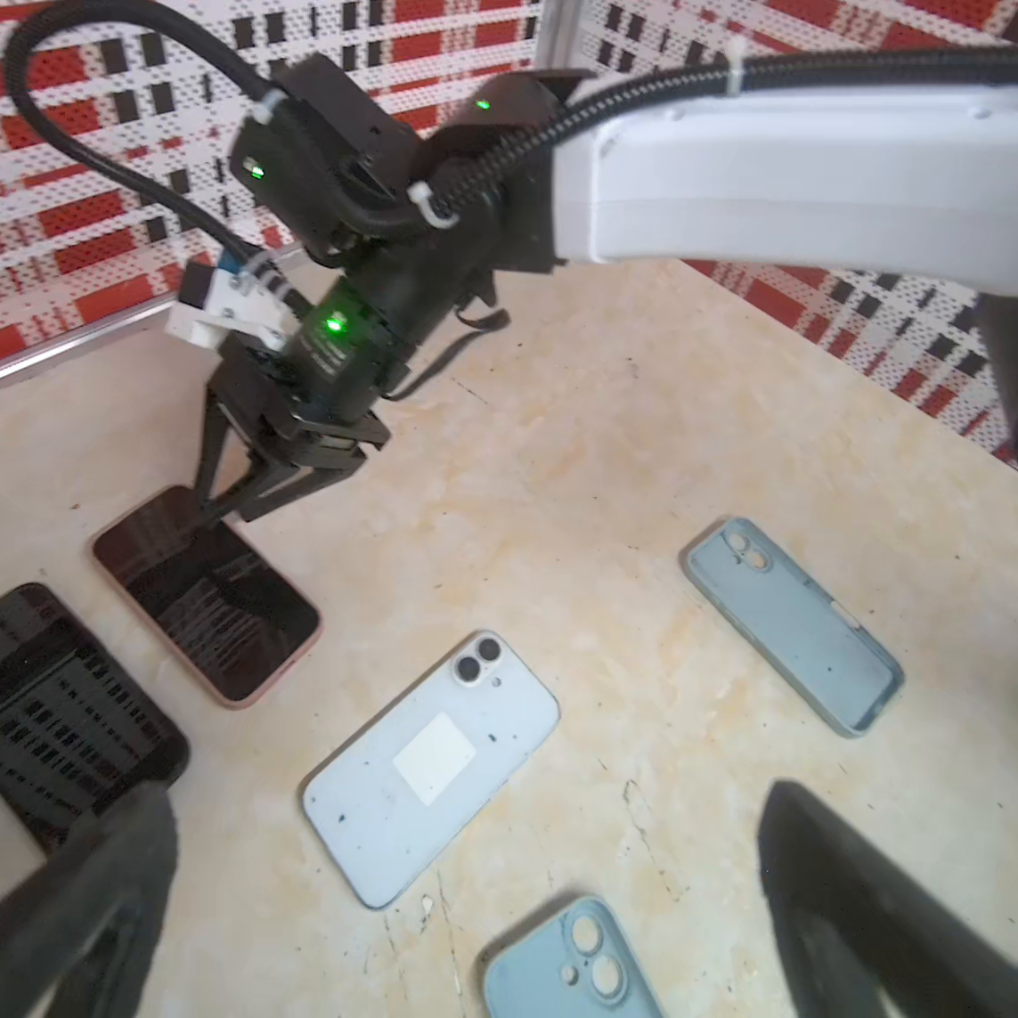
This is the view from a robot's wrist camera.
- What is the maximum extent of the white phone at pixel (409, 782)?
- 145 mm
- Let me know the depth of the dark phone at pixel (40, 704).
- 325 mm
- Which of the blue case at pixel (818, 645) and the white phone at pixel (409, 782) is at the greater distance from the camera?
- the blue case
